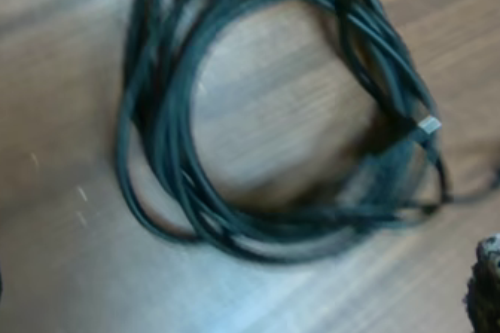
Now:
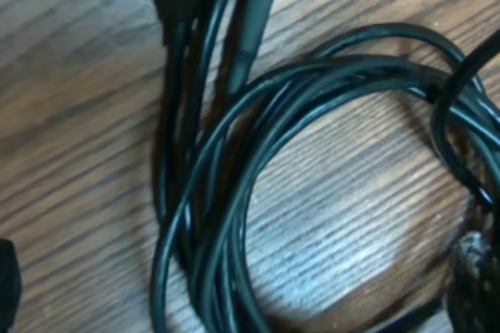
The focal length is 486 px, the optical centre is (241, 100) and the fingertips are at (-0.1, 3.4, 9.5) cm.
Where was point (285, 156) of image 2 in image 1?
[225, 52]
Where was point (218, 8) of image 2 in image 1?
out of view
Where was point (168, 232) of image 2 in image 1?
[130, 103]
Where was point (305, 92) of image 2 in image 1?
out of view
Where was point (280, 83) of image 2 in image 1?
out of view
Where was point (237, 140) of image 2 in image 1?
[188, 27]
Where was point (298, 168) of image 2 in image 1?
[234, 63]
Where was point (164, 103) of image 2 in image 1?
[133, 0]
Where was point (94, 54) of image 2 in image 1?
out of view
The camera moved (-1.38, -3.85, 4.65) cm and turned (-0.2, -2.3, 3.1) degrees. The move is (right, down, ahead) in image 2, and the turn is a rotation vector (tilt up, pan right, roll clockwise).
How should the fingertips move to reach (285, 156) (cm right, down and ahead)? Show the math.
In image 1: (225, 52)
Lens distortion: small
With the camera's turn undone = (225, 52) rotated by (0.2, 2.3, -3.1) degrees = (242, 51)
Parallax in y = 51 - 156 = -105 px
Pixels from centre = 51 - 100 = -49 px
Depth = (focal length * move down - pixels from centre * move ahead) / parallax = (486 * (-3.85) - (-49) * 4.65) / (-105) = (-1871.1 - (-227.85)) / (-105) = -1643.25 / (-105) = 15.7 cm
Right of the camera = (x - centre x) * depth / focal length = (285 - 241) * 15.7 / 486 = 1.4 cm
Down from the camera = (y - centre y) * depth / focal length = (156 - 100) * 15.7 / 486 = 1.8 cm
Offset = (right, down, depth) - fingertips = (1.4, 1.8, 15.7) - (-0.1, 3.4, 9.5) = (1.5, -1.6, 6.2) cm
Would closing now pinch that exact spot? no
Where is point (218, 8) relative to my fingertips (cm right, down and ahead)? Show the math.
In image 1: out of view, so can't triangulate
Depth: about 14.1 cm
Right of the camera = (x - centre x) * depth / focal length = (218 - 241) * 14.1 / 486 = -0.7 cm
Down from the camera = (y - centre y) * depth / focal length = (8 - 100) * 14.1 / 486 = -2.7 cm
Offset = (right, down, depth) - fingertips = (-0.7, -2.7, 14.1) - (-0.1, 3.4, 9.5) = (-0.6, -6.1, 4.6) cm
Would closing now pinch that exact spot? no
